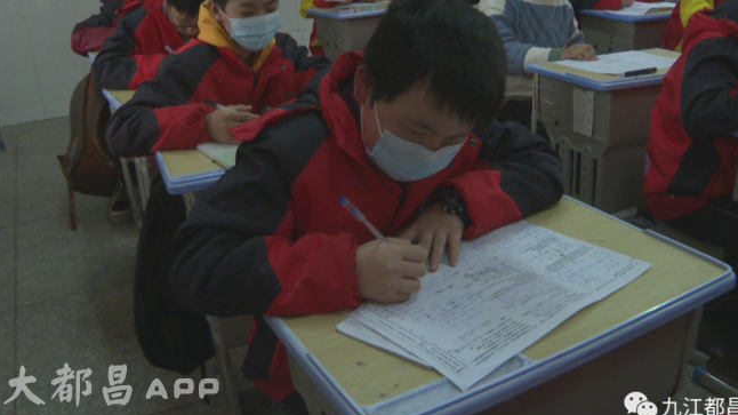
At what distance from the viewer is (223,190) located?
90 centimetres

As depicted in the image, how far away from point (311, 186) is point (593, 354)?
18.4 inches

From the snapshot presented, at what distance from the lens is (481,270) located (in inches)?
35.6

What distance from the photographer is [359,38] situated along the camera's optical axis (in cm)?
371

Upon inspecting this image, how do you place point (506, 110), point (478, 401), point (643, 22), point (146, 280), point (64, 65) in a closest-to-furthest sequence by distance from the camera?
point (478, 401)
point (146, 280)
point (506, 110)
point (643, 22)
point (64, 65)

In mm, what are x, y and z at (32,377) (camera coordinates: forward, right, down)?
(1973, -1053, 533)

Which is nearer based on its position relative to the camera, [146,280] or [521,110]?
[146,280]

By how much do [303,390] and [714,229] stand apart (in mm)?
1435

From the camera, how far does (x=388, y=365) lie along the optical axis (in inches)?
27.8

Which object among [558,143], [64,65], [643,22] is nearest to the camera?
[558,143]

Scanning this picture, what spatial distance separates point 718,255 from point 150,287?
5.19 feet

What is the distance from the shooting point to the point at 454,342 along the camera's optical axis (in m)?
0.73

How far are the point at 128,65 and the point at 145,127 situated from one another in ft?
2.70

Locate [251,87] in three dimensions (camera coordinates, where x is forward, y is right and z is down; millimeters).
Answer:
(1836, -346, -355)

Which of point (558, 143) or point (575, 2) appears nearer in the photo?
point (558, 143)

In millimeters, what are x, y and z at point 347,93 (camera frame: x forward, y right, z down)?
(1016, -34, -188)

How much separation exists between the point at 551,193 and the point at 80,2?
16.1 feet

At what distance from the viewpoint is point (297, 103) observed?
3.57 ft

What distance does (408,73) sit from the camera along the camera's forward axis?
2.82ft

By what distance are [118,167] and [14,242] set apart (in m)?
0.64

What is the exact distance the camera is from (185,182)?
133cm

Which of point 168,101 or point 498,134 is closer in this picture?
point 498,134

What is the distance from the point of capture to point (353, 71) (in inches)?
40.7
